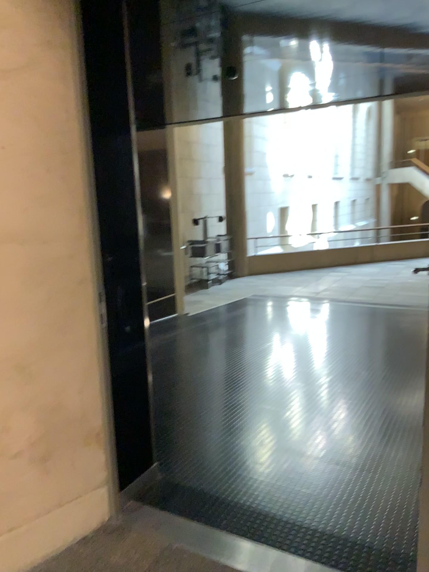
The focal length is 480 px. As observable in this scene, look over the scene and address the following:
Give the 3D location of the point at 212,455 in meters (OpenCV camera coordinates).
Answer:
(-0.01, 1.05, 2.84)

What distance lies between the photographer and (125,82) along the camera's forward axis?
217cm

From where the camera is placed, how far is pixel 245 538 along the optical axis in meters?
2.11

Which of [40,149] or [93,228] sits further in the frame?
[93,228]

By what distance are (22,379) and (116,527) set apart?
0.86 metres

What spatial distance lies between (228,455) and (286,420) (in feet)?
2.09

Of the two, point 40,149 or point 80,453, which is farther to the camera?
point 80,453

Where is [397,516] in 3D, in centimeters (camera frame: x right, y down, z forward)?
(87, 112, 227)

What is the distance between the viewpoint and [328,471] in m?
2.64

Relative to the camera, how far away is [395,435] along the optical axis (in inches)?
120

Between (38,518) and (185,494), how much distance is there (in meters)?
0.74

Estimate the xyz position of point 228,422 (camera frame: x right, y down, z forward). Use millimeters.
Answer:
(97, 968, 3244)

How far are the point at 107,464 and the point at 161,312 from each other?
0.78 metres

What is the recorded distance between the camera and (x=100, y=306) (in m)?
2.15

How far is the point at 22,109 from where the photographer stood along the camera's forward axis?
1.81 meters

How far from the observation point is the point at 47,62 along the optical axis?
6.12 ft

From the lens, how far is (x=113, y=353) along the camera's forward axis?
2.25 meters

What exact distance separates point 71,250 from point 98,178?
35 centimetres

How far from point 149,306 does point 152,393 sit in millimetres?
499

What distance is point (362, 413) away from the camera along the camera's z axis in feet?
11.0

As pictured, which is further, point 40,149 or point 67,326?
point 67,326
